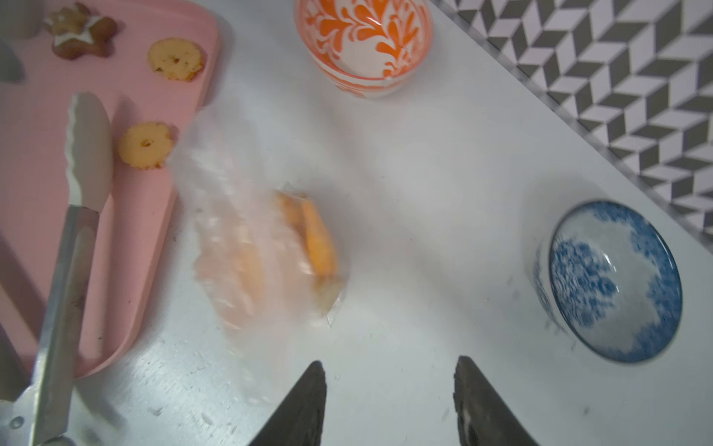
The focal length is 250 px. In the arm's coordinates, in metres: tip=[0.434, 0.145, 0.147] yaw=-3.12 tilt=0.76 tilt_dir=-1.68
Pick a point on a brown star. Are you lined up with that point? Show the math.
Brown star: pixel (82, 36)
Going straight down, the gripper lands at: (359, 341)
Gap right in the image ≈ -0.257 m
Gap up in the image ≈ 0.239 m
Image right, in the arm's axes = (cos(yaw), sin(yaw)) = (cos(-3.12), sin(-3.12)) = (-1.000, -0.022)
Image up, in the arm's axes = (-sin(yaw), cos(yaw)) = (0.022, -1.000)
Move = gap right × image right + gap up × image up = -0.257 × (-1.000, -0.022) + 0.239 × (0.022, -1.000) = (0.262, -0.233) m
Target = tip + move = (0.434, 0.145) + (0.262, -0.233) = (0.696, -0.088) m
Length of the move = √(0.262² + (-0.233)²) = 0.351 m
Lined up (within 0.02 m)? 0.351 ≥ 0.02, so no
